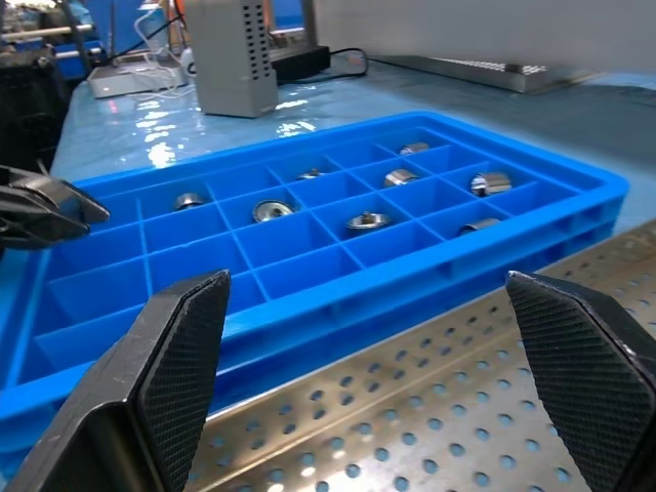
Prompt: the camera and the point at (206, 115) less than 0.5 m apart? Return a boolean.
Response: False

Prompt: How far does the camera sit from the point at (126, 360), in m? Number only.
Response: 0.062

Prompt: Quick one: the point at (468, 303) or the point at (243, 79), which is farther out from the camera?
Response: point at (243, 79)

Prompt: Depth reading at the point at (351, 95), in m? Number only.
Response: 0.747

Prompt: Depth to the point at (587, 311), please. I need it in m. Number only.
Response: 0.074

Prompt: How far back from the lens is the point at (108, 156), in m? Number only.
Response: 0.566

